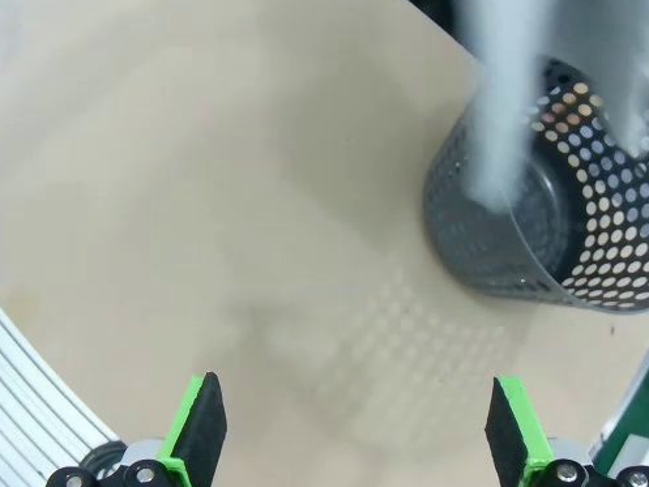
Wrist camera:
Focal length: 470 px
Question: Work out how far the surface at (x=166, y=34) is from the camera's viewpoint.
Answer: 19.0 in

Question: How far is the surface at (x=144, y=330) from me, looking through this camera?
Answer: 16.8 in

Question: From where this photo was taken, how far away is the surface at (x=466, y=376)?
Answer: 18.3 in

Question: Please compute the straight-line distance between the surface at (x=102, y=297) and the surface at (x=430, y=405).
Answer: 13.6 in

